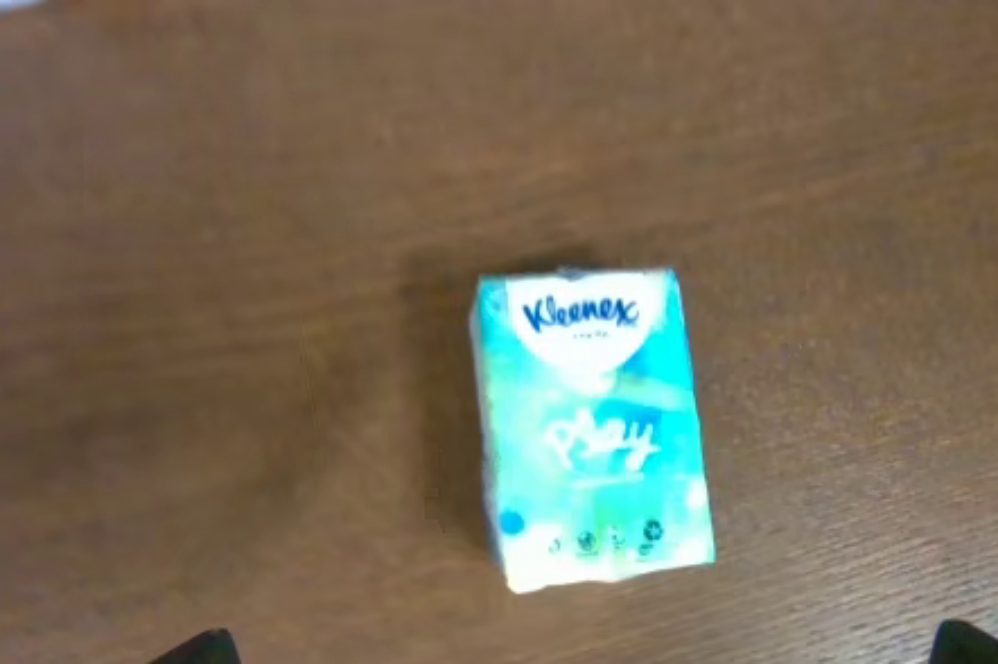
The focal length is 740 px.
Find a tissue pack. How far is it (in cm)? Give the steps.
Position in the image: (597, 495)
Endpoints: (568, 272), (607, 579)
Size in pixels = √((607 − 568)² + (579 − 272)²) = 309 px
Real size ≈ 7.5 cm
Distance = focal length × real size ÷ size in pixels = 740 × 7.5 ÷ 309 = 18.0 cm
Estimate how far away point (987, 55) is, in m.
0.249
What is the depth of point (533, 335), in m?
0.178
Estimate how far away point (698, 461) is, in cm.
18.0
